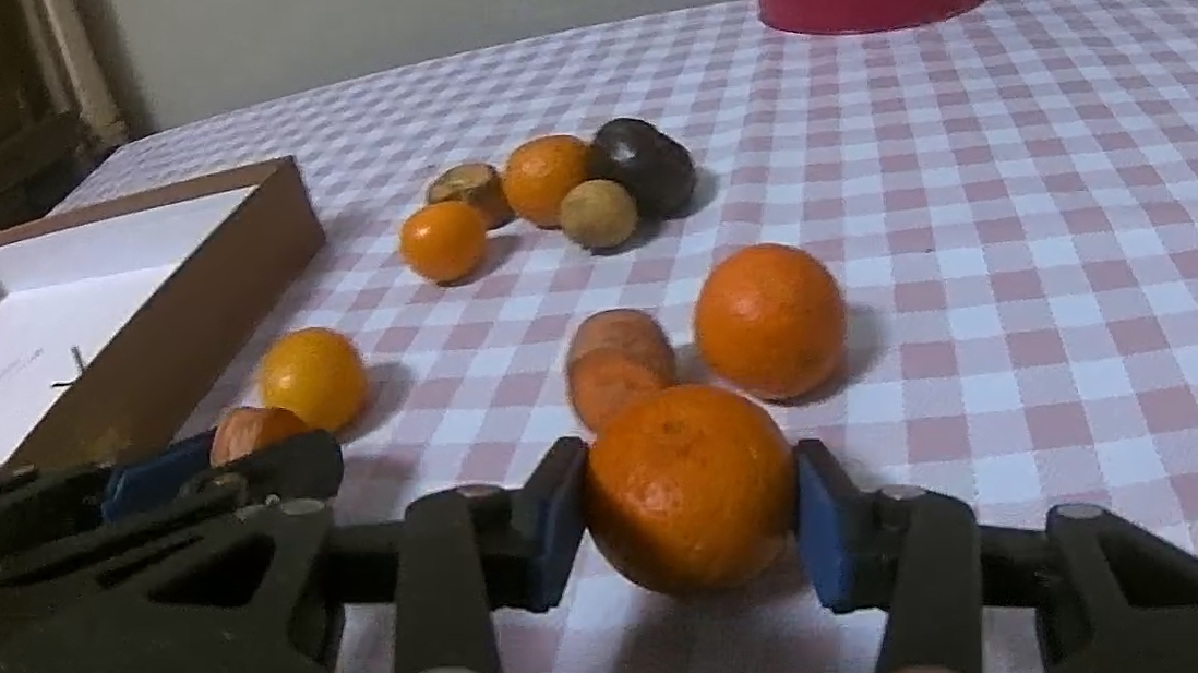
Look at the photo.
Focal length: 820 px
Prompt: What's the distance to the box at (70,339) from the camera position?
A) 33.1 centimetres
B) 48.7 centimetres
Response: A

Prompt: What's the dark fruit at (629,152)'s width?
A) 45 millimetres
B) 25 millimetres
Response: B

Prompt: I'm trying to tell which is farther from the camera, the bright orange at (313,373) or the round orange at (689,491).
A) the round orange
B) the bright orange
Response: B

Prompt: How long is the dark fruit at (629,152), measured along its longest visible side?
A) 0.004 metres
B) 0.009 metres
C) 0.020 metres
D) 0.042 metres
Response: D

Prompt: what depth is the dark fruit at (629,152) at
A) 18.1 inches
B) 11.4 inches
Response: B

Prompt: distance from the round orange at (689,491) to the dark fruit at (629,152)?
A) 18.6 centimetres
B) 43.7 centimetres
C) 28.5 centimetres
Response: A

